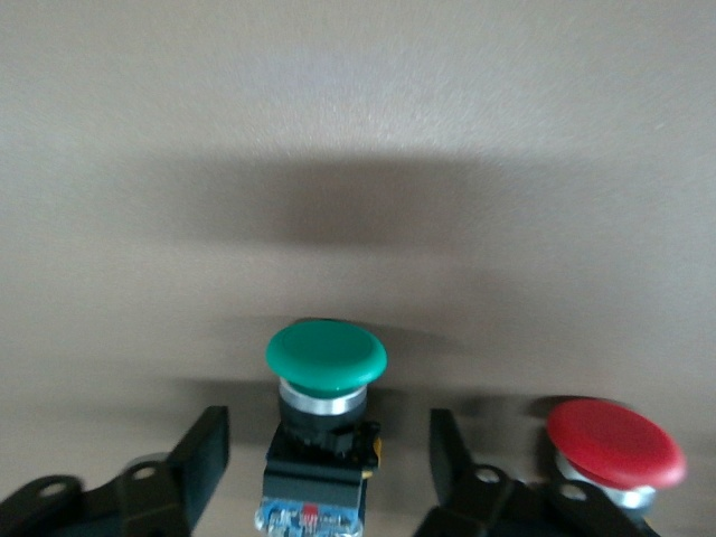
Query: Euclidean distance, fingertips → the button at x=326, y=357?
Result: Roughly 4.5 centimetres.
